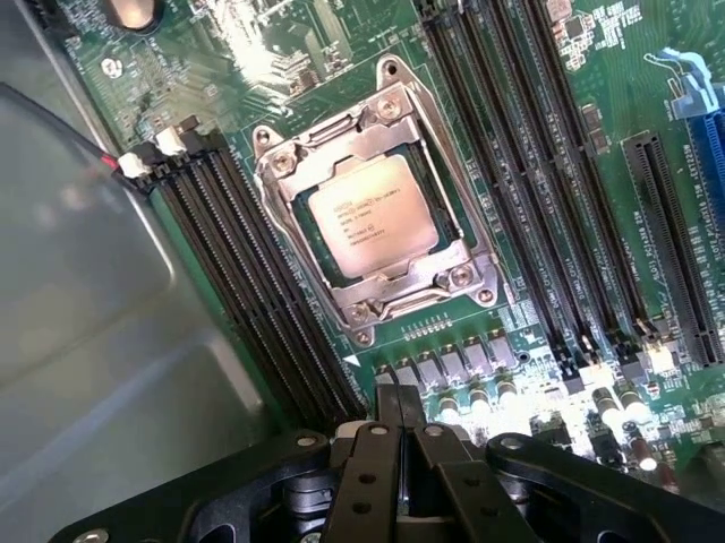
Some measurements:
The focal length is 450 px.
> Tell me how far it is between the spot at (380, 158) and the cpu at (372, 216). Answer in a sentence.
Measured in 3D, the distance from the spot at (380, 158) to the cpu at (372, 216) is 2.2 cm.
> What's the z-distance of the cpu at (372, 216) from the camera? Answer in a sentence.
Measured from the camera, the cpu at (372, 216) is 17.5 cm away.
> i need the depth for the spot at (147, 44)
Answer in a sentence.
The z-distance from the camera to the spot at (147, 44) is 17.9 cm.
